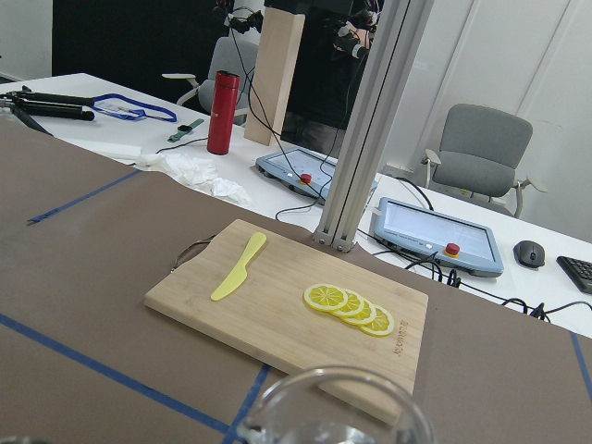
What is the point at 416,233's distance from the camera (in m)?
1.01

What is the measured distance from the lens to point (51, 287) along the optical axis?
51.9 cm

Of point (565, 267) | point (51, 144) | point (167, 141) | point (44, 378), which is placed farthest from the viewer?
point (167, 141)

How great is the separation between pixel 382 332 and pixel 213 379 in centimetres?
21.9

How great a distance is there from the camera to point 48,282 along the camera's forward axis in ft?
1.72

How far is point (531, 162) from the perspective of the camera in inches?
93.07

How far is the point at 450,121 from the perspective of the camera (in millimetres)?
2177

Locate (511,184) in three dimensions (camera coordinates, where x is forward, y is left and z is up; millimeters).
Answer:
(2204, -1103, 186)

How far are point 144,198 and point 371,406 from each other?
1.637 feet

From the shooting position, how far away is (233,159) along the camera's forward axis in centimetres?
122.2

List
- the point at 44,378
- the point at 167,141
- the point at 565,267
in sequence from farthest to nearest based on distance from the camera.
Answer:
the point at 167,141, the point at 565,267, the point at 44,378

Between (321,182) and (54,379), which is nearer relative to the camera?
(54,379)

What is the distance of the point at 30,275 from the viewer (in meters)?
0.53

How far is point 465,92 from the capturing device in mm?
2313

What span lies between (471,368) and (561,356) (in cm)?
16.8

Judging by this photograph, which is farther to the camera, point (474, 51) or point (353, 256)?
point (474, 51)

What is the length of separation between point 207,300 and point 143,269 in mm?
113

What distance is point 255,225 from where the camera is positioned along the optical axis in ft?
2.40

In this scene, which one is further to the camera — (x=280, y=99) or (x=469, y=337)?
(x=280, y=99)

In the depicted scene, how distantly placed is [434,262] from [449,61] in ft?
5.72

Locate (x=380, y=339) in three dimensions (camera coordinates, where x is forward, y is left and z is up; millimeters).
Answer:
(540, -105, -150)

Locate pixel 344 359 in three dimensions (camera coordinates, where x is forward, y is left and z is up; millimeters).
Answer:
(498, -55, -162)

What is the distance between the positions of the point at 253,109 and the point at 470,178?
133.8cm
